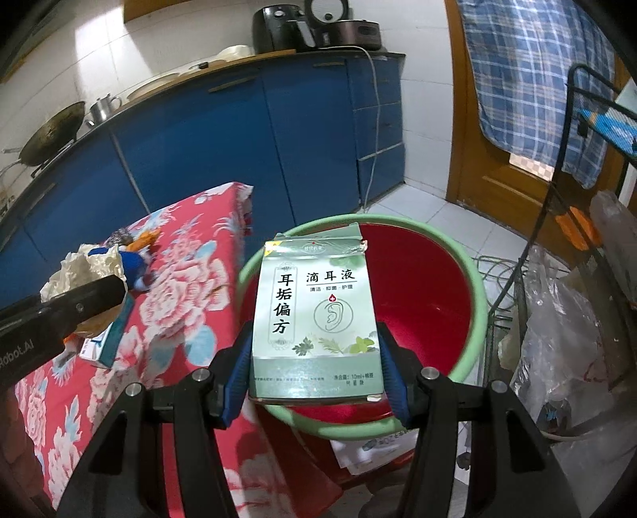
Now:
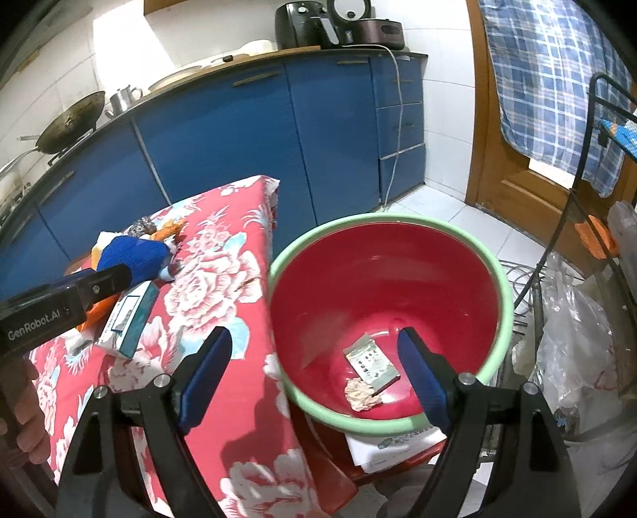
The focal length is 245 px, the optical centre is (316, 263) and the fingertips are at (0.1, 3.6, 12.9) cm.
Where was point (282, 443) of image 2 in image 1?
[249, 449]
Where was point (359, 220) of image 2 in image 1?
[330, 222]
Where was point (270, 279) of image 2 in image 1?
[239, 286]
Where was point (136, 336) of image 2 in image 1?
[114, 346]
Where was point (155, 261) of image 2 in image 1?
[131, 272]
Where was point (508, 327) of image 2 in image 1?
[482, 324]
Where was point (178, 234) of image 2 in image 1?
[153, 245]
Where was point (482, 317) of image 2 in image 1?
[456, 314]
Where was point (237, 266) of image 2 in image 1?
[206, 274]
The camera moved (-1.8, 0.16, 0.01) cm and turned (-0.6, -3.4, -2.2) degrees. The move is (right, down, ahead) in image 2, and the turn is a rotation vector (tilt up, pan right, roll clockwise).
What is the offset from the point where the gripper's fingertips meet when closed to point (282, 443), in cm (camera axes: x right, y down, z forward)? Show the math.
Match in image 1: (249, 449)
Lens distortion: too large to triangulate
Depth by eye ≈ 12.0 cm
Right of the camera ≈ -2.1 cm
Down from the camera ≈ 11.1 cm
From the fingertips = (right, down, depth) − fingertips = (-2.1, 11.1, 12.0) − (0.1, 3.6, 12.9) = (-2.2, 7.5, -0.9) cm
Between the fingers? no
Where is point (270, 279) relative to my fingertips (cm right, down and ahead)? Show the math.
Match in image 1: (239, 286)
Lens distortion: too large to triangulate
Depth by eye ≈ 25.1 cm
Right of the camera = (x − centre x) × depth ÷ focal length = (270 − 316) × 25.1 ÷ 245 = -4.7 cm
Down from the camera = (y − centre y) × depth ÷ focal length = (279 − 263) × 25.1 ÷ 245 = 1.6 cm
From the fingertips = (right, down, depth) − fingertips = (-4.7, 1.6, 25.1) − (0.1, 3.6, 12.9) = (-4.8, -2.0, 12.2) cm
Between the fingers? no
